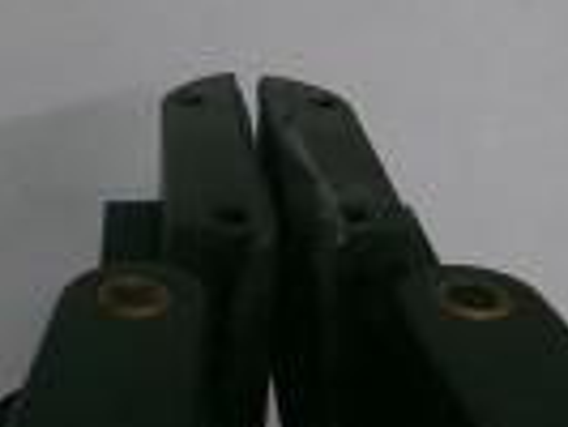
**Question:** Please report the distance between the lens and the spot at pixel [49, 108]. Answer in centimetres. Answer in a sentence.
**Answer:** The distance between the lens and the spot at pixel [49, 108] is 12.3 cm.

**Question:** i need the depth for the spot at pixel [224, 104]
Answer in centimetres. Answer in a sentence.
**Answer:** The range from the camera to the spot at pixel [224, 104] is 10.5 cm.

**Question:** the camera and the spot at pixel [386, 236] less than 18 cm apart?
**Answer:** Yes.

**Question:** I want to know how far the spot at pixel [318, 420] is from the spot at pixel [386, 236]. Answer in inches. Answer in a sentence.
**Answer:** The segment joining the spot at pixel [318, 420] and the spot at pixel [386, 236] has a length of 0.7 in.

